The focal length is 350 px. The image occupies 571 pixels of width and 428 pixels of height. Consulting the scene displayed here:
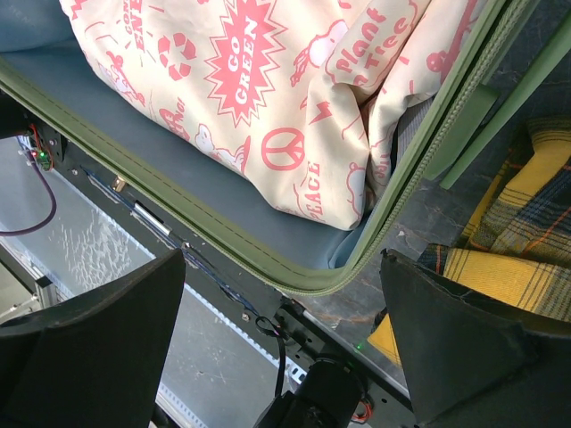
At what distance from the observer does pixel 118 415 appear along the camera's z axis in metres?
0.090

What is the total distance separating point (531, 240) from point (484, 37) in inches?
5.85

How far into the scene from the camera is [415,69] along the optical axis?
0.144 m

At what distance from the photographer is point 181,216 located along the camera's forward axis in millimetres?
239

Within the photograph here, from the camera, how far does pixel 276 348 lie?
1.471 feet

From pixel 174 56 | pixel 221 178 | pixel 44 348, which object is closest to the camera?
pixel 44 348

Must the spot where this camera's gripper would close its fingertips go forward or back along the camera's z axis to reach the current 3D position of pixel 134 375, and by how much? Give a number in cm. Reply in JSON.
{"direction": "back", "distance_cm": 5.0}

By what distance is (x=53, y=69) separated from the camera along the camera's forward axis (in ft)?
1.074

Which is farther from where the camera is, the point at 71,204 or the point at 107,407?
the point at 71,204

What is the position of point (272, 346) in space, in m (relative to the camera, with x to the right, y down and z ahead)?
(-0.017, 0.170, 0.450)

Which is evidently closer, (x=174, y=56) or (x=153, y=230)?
(x=174, y=56)

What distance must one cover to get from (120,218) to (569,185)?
530mm

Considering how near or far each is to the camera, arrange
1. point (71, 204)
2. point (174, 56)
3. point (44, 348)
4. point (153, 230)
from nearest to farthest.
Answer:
point (44, 348)
point (174, 56)
point (153, 230)
point (71, 204)

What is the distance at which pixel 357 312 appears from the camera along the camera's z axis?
0.354 meters

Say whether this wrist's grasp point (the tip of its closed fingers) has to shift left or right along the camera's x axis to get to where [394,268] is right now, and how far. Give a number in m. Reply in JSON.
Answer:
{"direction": "right", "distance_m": 0.043}

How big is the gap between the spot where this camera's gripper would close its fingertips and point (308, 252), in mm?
85

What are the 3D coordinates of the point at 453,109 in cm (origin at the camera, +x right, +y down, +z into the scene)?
(5.7, -3.6, 11.8)

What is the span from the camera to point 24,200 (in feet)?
2.362

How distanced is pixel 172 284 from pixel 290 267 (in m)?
0.099

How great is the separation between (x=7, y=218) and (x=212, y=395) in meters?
0.657

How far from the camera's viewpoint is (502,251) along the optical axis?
0.725ft

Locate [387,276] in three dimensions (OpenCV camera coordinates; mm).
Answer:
(41, 25, 139)

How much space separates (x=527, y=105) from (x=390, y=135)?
0.099m

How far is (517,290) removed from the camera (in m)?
0.216

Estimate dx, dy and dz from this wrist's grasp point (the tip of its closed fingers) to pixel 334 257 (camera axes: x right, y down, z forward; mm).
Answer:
(32, 9, 65)

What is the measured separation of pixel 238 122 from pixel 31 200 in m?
0.672

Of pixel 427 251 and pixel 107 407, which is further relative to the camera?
pixel 427 251
